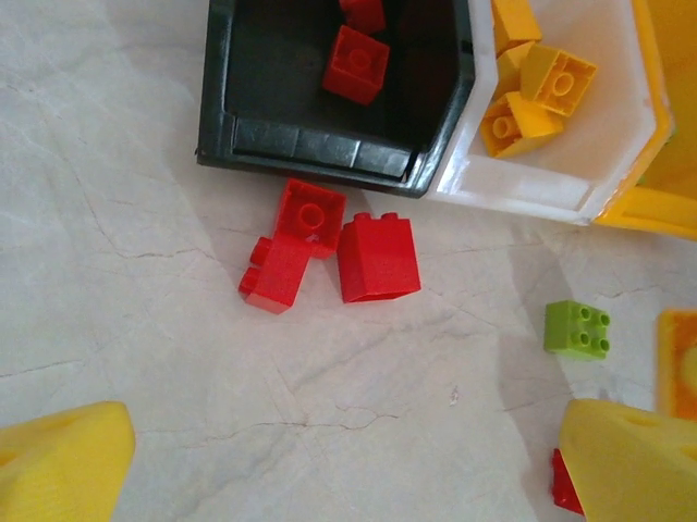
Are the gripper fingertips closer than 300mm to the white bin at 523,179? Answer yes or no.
yes
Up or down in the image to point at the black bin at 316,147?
up
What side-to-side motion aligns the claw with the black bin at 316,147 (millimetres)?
left 13mm
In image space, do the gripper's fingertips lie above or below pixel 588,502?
above
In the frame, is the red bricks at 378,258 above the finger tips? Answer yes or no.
yes
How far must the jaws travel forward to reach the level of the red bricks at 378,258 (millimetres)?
124mm
